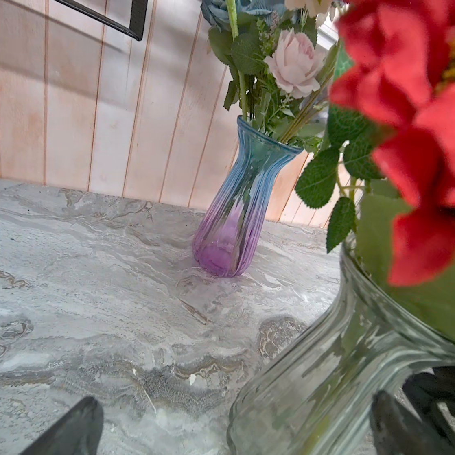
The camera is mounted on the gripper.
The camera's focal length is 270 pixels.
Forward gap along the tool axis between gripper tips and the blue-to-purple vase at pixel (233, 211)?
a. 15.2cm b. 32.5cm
b
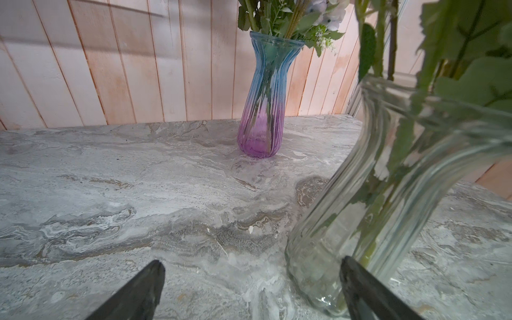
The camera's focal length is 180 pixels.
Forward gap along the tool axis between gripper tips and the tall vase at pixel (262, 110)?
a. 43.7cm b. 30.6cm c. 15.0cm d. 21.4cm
b
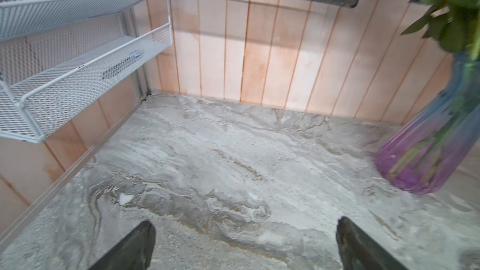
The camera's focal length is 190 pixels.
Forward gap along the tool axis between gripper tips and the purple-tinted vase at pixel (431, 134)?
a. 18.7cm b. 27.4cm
a
